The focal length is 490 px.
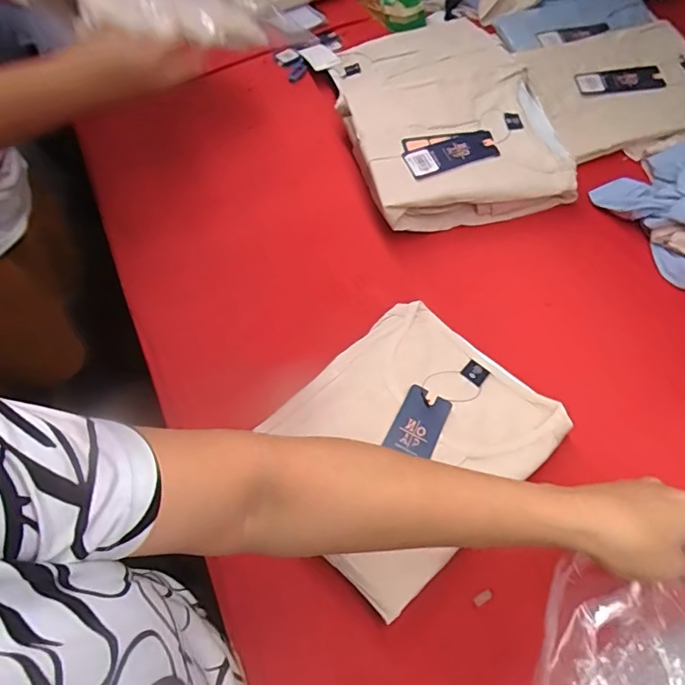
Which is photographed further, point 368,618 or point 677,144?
point 677,144

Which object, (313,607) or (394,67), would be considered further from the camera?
(394,67)

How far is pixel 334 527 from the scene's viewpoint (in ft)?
0.993

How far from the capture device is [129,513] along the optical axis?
0.239 m

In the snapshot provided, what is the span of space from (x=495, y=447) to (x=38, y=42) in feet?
2.769

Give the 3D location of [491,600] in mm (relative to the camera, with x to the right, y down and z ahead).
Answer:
(131, 226, 430)

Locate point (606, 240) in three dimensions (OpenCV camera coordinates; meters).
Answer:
(0.330, -0.127, 0.613)

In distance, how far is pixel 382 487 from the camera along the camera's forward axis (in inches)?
11.94

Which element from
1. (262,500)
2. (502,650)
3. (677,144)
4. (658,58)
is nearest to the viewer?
(262,500)

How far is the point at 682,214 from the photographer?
0.560 meters

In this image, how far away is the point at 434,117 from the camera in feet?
2.156

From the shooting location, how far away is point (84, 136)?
709 mm

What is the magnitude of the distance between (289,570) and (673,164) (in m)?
0.651

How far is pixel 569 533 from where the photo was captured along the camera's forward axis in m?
0.310

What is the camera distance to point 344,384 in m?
0.512

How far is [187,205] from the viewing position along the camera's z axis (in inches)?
28.51

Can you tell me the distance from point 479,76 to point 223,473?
0.674 m

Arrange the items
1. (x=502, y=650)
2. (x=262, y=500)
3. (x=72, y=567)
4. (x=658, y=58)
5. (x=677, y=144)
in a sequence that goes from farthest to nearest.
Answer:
(x=658, y=58)
(x=677, y=144)
(x=502, y=650)
(x=262, y=500)
(x=72, y=567)

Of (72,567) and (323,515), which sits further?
(323,515)

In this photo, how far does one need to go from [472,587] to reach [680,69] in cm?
78.4

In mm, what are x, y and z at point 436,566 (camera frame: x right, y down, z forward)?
(80, 191, 419)

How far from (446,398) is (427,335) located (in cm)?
8.0

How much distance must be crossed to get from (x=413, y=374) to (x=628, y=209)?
35.4cm
